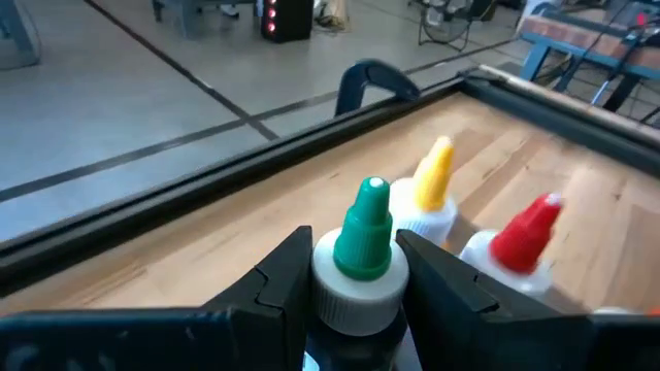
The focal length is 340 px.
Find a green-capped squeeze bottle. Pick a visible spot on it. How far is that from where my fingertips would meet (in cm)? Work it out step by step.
Where the fingertips would meet: pixel (363, 246), depth ≈ 11.0 cm
Green-capped squeeze bottle: pixel (362, 257), depth ≈ 8.1 cm
Forward = object depth - fingertip depth = 8.1 - 11.0 = -2.9 cm
Right of the fingertips ≈ -0.3 cm
Down from the fingertips ≈ -0.2 cm
Total distance = √(forward² + right² + down²) = √((-2.9)² + (-0.3)² + (-0.2)²) = 2.9 cm
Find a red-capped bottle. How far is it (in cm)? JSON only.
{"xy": [521, 236], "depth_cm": 10.3}
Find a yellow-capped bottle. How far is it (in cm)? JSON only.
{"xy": [431, 186], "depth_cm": 12.4}
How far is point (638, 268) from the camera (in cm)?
26.1
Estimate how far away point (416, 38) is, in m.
3.98
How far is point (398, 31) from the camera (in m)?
4.12
